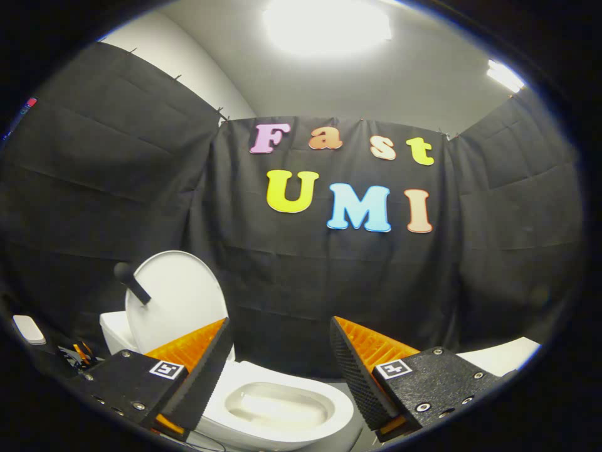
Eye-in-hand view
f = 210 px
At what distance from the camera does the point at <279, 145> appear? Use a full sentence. The distance between the lens and the point at <279, 145> is 145.2 centimetres.
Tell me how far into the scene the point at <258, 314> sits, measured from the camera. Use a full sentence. The distance from the camera to the point at <258, 314> comes out to 107.4 centimetres.
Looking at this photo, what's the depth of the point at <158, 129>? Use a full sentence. The distance between the lens and the point at <158, 129> is 98.0 centimetres.
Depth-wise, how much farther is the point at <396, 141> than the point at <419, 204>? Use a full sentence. With the point at <419, 204> set to zero depth, the point at <396, 141> sits at 18.8 centimetres.
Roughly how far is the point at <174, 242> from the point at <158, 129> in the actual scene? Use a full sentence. As the crow flies, the point at <174, 242> to the point at <158, 129> is 88.7 centimetres.
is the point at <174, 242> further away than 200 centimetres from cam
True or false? False
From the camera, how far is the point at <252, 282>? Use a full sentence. The estimated depth of the point at <252, 282> from the camera is 113.5 centimetres.
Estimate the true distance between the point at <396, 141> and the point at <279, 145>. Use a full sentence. Between the point at <396, 141> and the point at <279, 145>, the distance is 92.3 centimetres.
